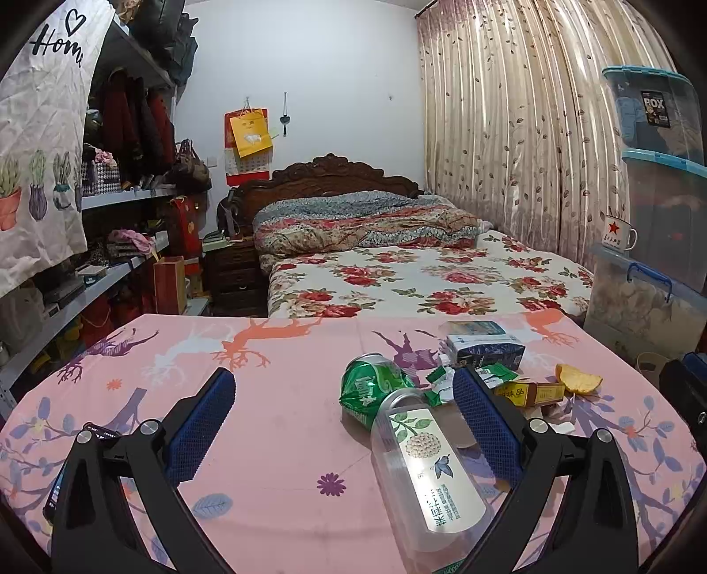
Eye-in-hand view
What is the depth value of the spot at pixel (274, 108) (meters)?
1.853 meters
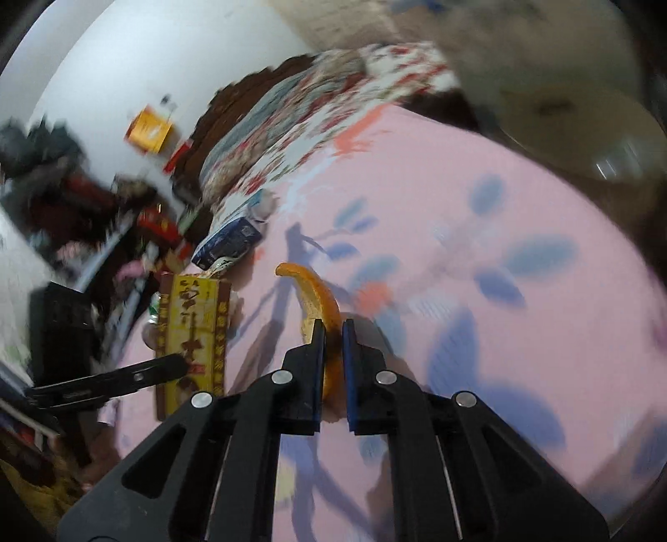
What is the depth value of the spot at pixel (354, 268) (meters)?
0.197 meters
